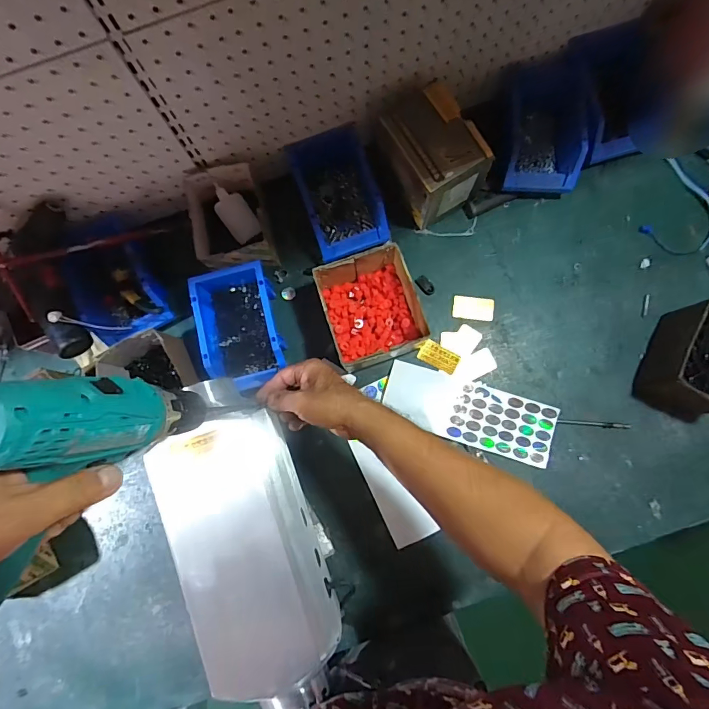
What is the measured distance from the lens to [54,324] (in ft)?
1.939

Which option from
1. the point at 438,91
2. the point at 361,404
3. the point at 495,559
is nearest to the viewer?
the point at 495,559

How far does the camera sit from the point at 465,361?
2.187 feet

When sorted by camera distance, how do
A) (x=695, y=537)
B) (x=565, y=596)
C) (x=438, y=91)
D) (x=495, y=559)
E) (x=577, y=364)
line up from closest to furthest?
(x=565, y=596)
(x=495, y=559)
(x=438, y=91)
(x=577, y=364)
(x=695, y=537)

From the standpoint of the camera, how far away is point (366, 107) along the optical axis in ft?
2.125

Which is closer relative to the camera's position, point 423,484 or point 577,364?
point 423,484

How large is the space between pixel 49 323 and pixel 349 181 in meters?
0.508

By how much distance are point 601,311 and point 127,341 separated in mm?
734

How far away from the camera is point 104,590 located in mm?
641

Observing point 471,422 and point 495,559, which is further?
point 471,422

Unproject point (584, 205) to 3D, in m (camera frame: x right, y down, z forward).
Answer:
(0.378, -0.244, 0.687)

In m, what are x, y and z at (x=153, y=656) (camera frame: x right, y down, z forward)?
(-0.300, 0.451, 0.625)

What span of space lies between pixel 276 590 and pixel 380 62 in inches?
26.32

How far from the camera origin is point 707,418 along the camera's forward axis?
0.624 meters

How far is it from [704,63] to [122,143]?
2.712ft

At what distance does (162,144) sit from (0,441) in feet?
1.622

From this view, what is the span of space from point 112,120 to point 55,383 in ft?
1.386

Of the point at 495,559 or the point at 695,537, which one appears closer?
the point at 495,559

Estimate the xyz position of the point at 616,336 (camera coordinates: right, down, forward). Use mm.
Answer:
(414, -28, 660)

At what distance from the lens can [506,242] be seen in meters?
0.690

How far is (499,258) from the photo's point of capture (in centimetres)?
68.5

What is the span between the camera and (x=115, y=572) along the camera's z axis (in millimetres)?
646

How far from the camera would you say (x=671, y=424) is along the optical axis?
634 millimetres
